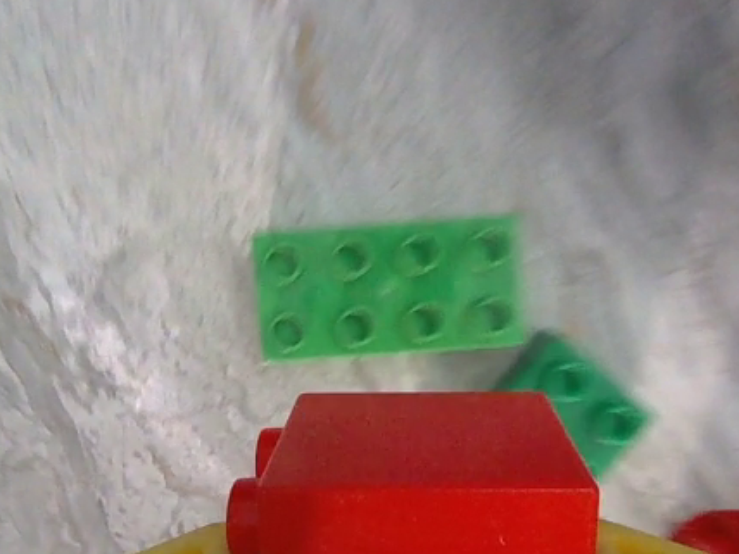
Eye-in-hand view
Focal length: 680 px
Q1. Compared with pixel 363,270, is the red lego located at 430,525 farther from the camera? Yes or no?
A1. no

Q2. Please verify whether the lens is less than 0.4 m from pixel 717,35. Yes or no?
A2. yes

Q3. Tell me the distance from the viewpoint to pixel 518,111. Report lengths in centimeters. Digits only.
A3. 17.8

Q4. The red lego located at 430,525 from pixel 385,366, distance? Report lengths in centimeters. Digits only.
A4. 10.9

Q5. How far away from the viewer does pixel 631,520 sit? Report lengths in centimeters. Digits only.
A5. 17.9

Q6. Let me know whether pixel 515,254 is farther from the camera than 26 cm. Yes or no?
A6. no

